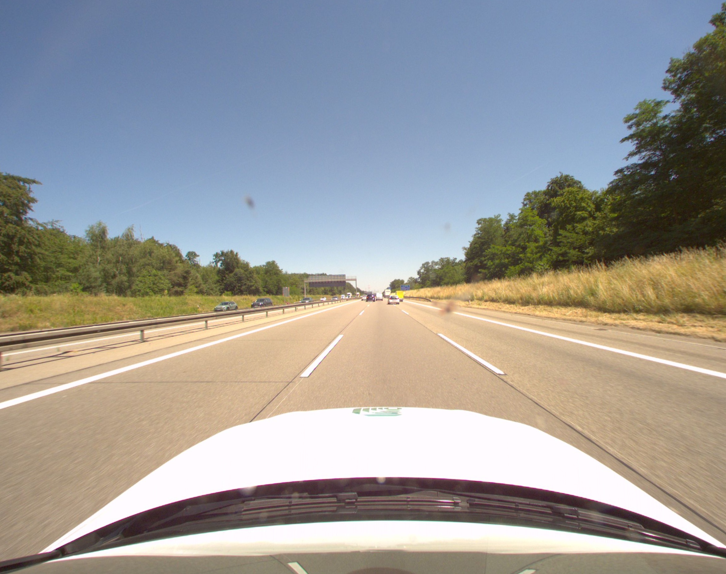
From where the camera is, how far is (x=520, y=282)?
1154 inches

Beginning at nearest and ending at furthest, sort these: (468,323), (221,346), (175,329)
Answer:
(221,346) → (468,323) → (175,329)

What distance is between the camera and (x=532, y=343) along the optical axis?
866cm

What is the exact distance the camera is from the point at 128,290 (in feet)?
172

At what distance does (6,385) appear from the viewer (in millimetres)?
5526

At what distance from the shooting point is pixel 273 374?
5.88 metres

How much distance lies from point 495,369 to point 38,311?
120 ft

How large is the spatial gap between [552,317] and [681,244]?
14.5 m

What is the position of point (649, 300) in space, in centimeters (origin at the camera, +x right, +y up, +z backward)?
(1310, -60, -1350)

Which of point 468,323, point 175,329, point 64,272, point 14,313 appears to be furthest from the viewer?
point 64,272

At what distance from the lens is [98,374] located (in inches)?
240

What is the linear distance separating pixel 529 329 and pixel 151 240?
7007 centimetres

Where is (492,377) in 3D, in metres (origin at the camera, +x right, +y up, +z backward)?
(2.30, -1.59, -5.30)

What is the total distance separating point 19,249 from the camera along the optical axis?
41.1 m

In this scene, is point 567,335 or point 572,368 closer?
point 572,368

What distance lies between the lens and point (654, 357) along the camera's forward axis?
6.64 m

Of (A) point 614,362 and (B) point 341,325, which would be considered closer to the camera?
(A) point 614,362

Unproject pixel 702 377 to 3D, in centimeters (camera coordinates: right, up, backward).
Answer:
(577, -152, -496)

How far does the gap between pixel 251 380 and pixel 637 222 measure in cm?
3962

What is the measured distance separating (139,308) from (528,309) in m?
41.5

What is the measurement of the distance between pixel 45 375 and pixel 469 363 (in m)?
8.53

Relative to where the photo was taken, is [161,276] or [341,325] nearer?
[341,325]

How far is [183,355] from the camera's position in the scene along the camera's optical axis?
7949 millimetres
